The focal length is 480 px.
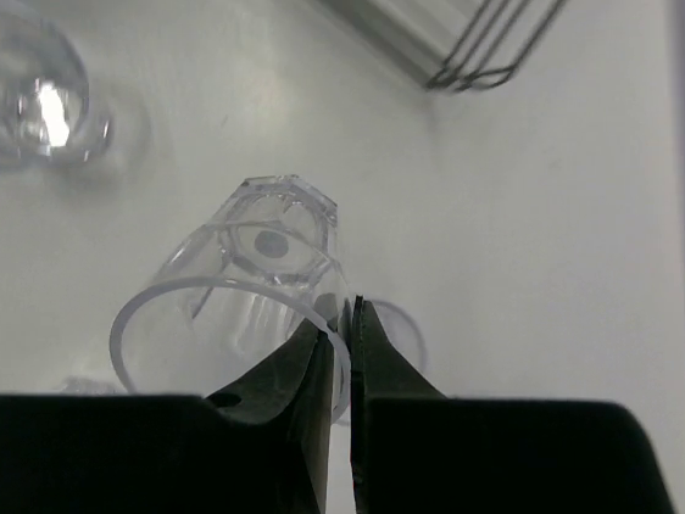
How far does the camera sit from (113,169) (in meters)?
0.344

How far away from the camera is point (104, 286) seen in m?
0.352

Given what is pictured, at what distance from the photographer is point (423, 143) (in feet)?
1.292

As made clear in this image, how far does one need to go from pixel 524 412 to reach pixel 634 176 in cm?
50.1

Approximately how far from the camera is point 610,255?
1.476 feet

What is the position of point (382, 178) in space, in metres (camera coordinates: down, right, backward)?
(-0.064, 0.032, -0.389)

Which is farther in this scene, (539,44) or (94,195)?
(539,44)

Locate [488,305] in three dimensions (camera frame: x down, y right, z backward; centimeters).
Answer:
(4.3, 13.1, -42.5)

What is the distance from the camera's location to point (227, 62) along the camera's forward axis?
0.352m

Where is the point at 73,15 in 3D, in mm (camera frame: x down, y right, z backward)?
(-164, -182, -327)

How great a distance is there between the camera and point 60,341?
13.74 inches

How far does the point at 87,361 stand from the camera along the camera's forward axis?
0.355 m

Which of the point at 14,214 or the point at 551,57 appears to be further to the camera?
the point at 551,57

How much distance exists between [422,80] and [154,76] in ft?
0.670

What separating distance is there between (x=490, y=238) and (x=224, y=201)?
8.94 inches

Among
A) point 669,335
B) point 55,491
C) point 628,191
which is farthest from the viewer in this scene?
point 669,335

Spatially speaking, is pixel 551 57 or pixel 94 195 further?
pixel 551 57

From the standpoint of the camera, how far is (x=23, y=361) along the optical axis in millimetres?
345

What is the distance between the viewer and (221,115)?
356mm

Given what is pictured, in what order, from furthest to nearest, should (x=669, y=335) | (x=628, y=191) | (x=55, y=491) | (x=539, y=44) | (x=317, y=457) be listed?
(x=669, y=335) → (x=628, y=191) → (x=539, y=44) → (x=317, y=457) → (x=55, y=491)

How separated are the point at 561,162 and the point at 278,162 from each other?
0.255m

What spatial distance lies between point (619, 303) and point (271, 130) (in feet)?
1.211

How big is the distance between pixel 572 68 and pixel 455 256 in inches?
7.91
